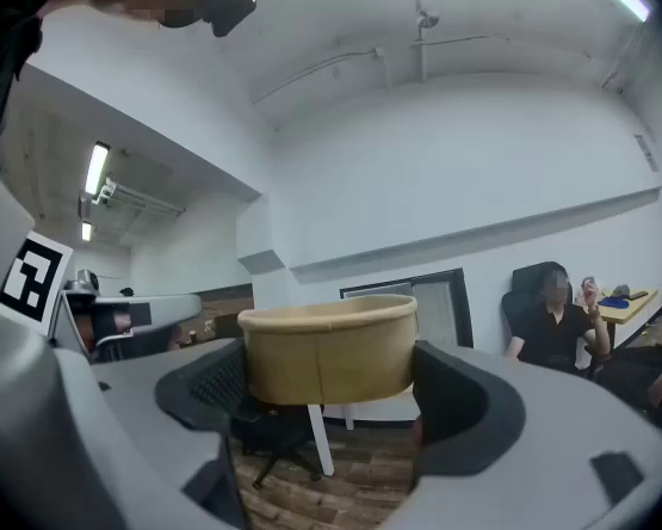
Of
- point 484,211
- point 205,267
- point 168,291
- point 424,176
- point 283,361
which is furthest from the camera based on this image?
point 168,291

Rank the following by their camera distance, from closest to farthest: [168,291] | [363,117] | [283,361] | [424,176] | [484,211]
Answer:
[283,361], [484,211], [424,176], [363,117], [168,291]

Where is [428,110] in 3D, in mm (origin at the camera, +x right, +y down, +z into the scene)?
(861, -1352, 1156)

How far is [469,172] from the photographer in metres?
1.034

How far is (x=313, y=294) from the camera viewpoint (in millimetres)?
1540

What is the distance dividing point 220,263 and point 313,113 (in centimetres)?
194.1

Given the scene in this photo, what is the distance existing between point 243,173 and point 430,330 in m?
1.605

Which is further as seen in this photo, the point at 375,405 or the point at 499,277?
the point at 375,405

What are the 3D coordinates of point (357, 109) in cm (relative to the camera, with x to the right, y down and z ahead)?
(25.3, -150.6, 139.6)

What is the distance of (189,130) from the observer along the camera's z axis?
0.788 meters

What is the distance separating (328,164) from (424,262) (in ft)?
3.725

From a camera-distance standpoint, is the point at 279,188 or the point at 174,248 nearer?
the point at 279,188

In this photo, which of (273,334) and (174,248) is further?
(174,248)

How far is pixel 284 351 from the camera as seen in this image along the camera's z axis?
0.066 m

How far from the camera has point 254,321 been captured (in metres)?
0.070

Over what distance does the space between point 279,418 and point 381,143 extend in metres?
2.163

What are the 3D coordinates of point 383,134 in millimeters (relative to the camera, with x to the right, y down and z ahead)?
(447, -1111, 1290)

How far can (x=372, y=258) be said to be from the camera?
139.4 centimetres

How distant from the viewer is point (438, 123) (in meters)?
1.126

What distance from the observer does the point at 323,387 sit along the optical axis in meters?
0.064

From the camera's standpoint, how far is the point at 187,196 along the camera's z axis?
7.789ft

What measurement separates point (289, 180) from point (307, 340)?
5.750 ft

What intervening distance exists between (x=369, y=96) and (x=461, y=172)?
1.202m
